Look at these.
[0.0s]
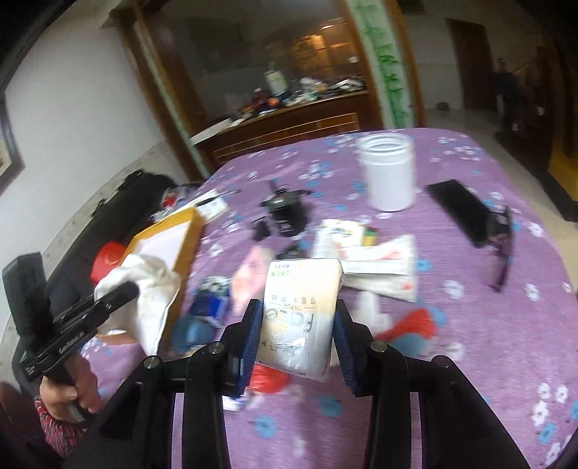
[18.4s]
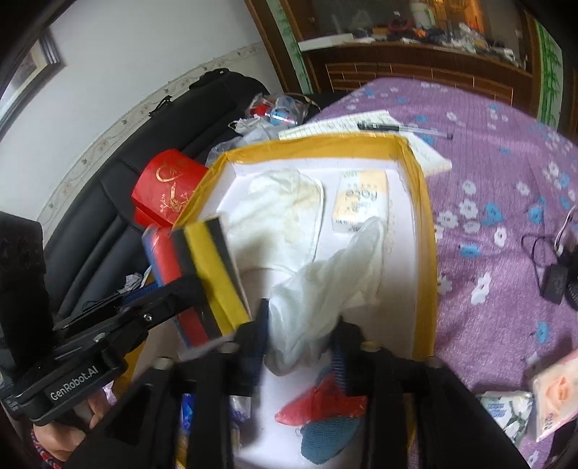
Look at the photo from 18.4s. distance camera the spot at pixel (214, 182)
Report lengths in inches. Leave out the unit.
9.8
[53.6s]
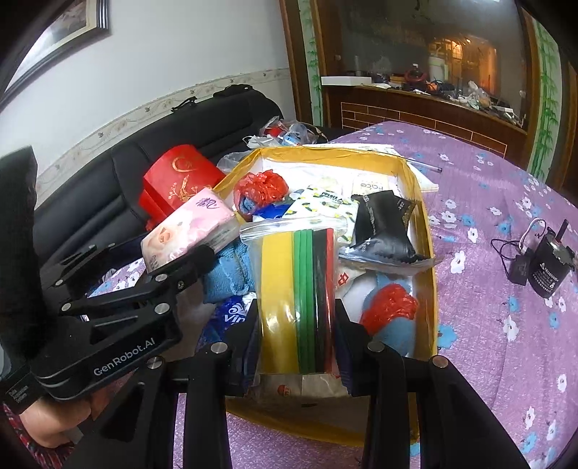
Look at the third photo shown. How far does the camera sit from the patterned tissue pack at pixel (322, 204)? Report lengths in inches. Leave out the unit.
6.9
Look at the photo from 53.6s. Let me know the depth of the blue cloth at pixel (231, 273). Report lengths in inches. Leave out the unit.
6.0
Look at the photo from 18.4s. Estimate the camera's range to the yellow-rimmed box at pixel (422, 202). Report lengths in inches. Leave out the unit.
5.5
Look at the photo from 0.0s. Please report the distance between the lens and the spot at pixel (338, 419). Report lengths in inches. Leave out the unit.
5.8
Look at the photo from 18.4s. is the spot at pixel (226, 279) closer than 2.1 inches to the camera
no
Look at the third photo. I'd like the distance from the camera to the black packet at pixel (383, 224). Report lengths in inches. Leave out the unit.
6.1
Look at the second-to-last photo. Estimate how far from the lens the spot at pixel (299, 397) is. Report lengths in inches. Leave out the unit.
4.8
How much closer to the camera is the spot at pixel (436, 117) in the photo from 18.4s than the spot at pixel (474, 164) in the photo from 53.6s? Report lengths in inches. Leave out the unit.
2.8
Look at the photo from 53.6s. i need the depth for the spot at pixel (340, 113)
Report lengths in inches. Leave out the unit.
45.6
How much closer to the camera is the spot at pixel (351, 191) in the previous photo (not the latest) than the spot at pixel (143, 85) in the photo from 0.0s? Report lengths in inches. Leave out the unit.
33.5
